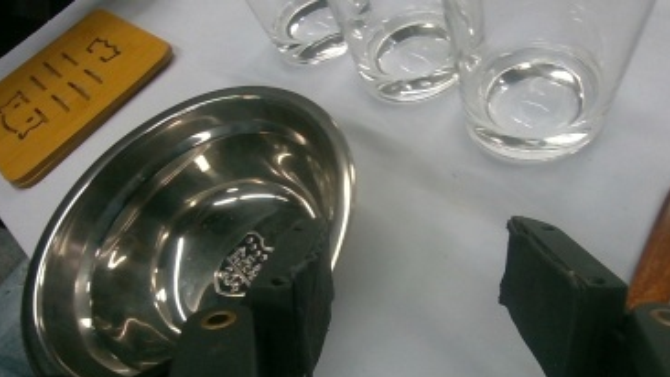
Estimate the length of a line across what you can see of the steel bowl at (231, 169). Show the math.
True span ≈ 13.4 cm
Edge pixels: (22, 318), (340, 134)
Span in pixels = √((340 - 22)² + (318 - 134)²) = 367 px
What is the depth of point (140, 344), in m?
0.163
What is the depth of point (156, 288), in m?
0.182
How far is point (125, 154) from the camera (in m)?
0.179
